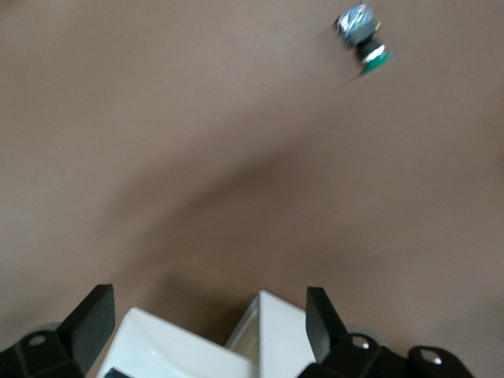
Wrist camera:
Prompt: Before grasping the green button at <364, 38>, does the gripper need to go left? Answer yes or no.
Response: no

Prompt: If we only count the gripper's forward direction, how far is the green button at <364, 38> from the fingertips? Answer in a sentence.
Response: Only counting the approach direction, the green button at <364, 38> is forward of the fingertip plane by 261 mm.

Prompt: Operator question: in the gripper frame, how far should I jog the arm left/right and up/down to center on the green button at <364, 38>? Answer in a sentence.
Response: The sideways and vertical offset from the gripper's axis to the green button at <364, 38> is 173 mm to the right and 200 mm up.

